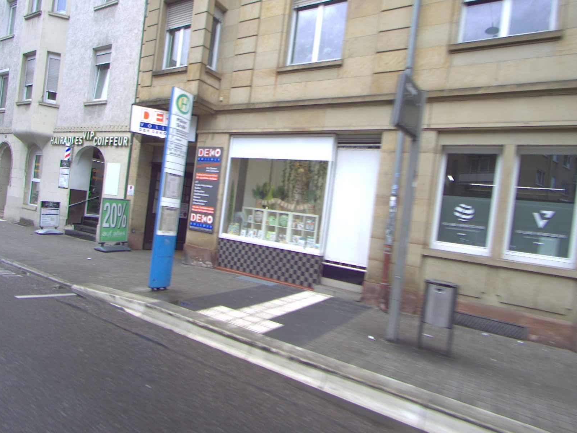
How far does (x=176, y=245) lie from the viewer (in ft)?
21.4

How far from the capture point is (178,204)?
646cm

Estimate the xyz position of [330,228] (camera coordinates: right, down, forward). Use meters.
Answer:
(0.92, 0.25, 7.87)

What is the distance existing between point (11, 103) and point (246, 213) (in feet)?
43.3

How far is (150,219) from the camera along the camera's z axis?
455 inches

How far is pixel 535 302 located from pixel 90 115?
13.7m

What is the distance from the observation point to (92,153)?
43.8ft

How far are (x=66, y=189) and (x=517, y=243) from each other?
1382 cm

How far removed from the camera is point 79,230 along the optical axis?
512 inches

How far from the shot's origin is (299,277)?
794 cm

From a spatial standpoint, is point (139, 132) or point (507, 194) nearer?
point (507, 194)

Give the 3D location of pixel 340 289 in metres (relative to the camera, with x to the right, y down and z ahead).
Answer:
(1.13, 1.51, 7.67)

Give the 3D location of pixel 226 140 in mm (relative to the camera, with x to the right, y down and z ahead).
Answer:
(-1610, -1872, 9218)

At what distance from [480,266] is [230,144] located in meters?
6.30

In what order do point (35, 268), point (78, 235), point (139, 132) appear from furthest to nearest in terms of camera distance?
point (78, 235) > point (139, 132) > point (35, 268)

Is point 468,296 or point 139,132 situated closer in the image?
point 468,296

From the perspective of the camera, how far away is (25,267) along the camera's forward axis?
7438 mm

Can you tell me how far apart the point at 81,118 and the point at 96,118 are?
0.95 meters

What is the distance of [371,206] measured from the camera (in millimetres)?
7437

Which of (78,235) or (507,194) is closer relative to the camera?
(507,194)

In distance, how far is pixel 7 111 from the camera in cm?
1585

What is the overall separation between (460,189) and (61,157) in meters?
13.9

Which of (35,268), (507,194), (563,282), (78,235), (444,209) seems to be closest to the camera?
(563,282)
